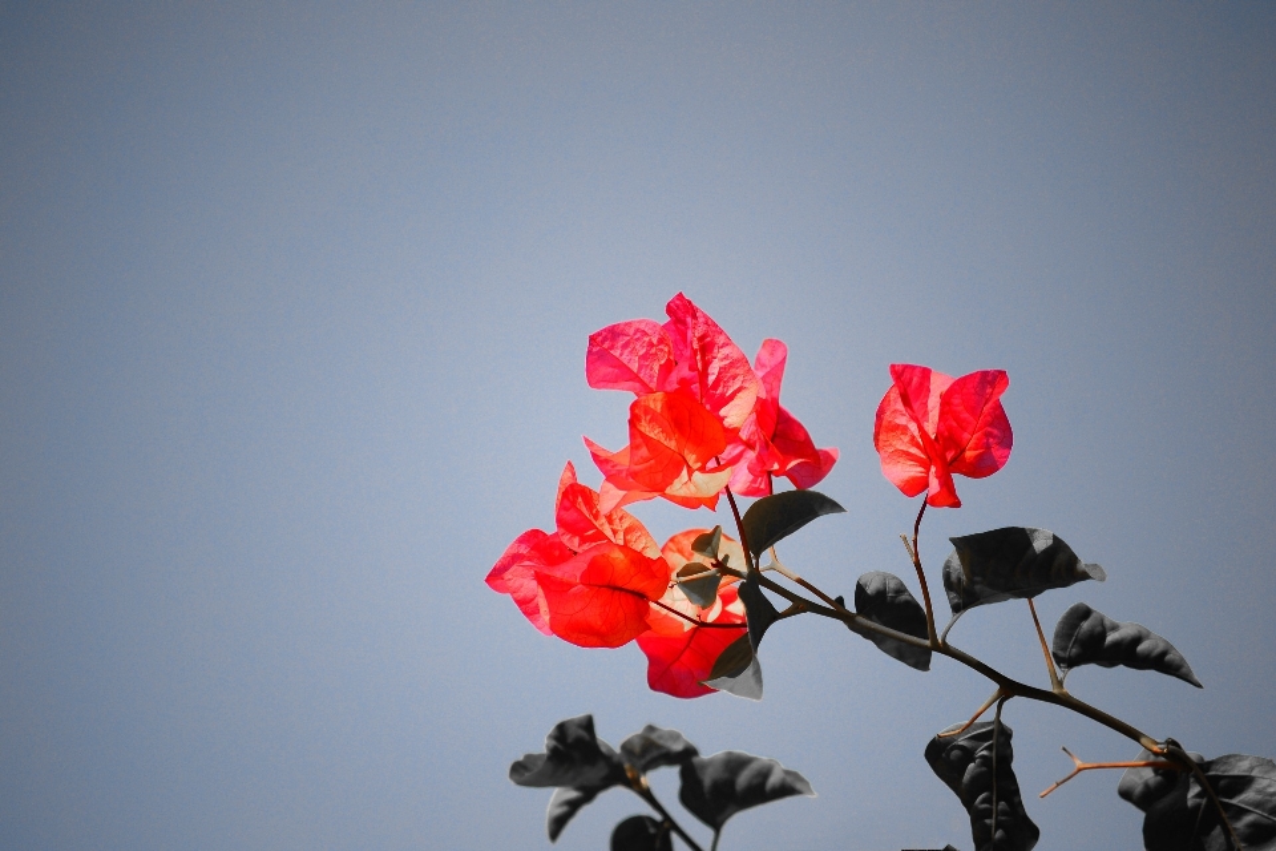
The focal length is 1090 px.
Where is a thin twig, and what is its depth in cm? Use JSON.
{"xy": [923, 577], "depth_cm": 28.4}
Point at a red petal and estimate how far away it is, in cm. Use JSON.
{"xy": [709, 363], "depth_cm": 31.1}
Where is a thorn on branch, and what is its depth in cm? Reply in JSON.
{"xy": [1109, 765], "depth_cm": 28.1}
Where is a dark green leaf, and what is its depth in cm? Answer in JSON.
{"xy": [1010, 567], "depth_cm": 28.5}
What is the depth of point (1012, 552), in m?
0.285
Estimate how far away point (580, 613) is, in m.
0.282
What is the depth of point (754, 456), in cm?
32.1
